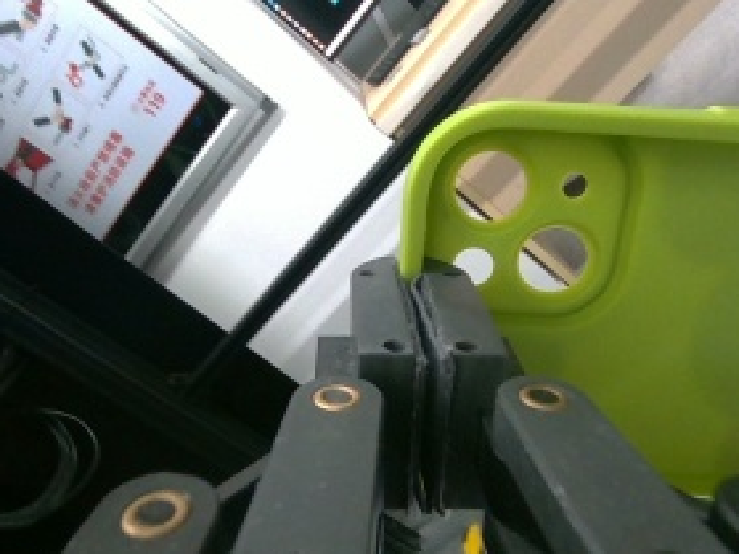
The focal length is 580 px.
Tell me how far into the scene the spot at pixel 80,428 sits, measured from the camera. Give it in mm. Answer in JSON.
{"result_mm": 1137}
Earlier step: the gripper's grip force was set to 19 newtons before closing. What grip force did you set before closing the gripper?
19 newtons
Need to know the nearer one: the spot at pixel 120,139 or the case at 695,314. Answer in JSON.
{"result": "case at 695,314"}
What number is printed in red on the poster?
119
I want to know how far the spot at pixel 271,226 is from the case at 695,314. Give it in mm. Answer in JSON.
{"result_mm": 1316}
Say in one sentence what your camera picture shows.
A dark gripper is pinching the edge of a bright green phone case, with a poster and a screen in the background.
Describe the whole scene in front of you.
My dark grey gripper jaws are closed on the edge of a lime green phone case with camera cutouts. Behind it are a white surface, a black bar and some light wood-coloured parts. A framed sign with pictures and red writing is at the upper left, and part of a screen shows at the top.
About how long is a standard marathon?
About 42.2 kilometres
